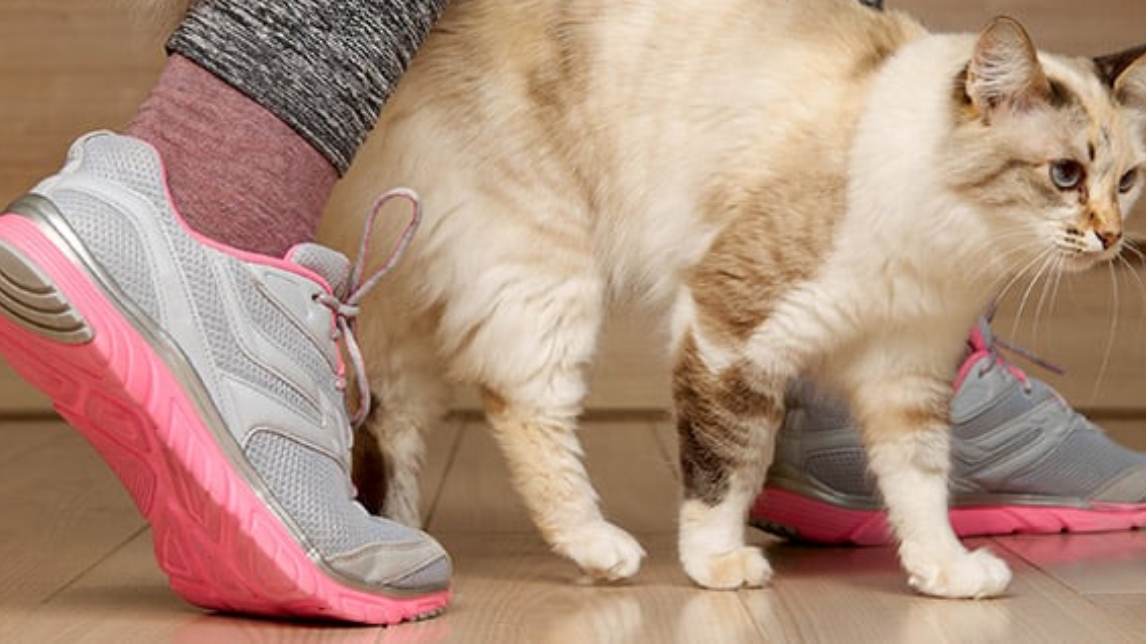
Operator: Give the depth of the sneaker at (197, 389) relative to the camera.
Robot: 112.7 centimeters
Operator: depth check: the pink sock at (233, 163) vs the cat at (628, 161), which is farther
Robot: the cat
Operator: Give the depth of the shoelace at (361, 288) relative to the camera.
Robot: 125.4 centimeters
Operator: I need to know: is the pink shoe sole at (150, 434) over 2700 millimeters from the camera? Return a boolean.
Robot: false
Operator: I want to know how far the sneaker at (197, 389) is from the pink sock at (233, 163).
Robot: 10.4 centimeters
